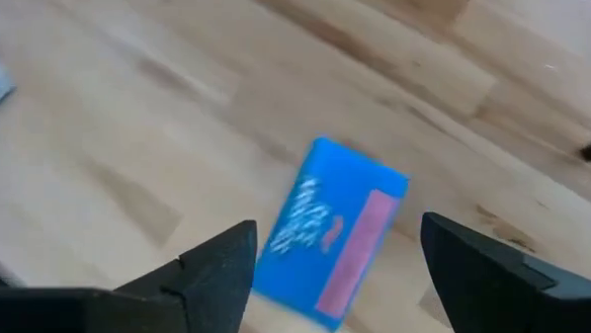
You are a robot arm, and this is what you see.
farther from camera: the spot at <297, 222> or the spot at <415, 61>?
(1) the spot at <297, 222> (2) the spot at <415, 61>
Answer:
(2) the spot at <415, 61>
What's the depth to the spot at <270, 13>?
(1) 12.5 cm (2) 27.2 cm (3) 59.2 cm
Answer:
(2) 27.2 cm
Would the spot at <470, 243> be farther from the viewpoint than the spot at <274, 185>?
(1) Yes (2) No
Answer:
(2) No
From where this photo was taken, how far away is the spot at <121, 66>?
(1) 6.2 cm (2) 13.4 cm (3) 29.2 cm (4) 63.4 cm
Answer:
(3) 29.2 cm
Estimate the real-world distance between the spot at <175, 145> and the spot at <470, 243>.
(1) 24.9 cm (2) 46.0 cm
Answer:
(1) 24.9 cm
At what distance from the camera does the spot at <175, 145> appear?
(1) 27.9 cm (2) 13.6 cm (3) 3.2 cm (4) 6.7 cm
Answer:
(1) 27.9 cm
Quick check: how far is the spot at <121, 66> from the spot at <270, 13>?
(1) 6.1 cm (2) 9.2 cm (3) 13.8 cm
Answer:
(3) 13.8 cm
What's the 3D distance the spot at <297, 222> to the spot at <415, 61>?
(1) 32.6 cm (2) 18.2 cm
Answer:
(2) 18.2 cm
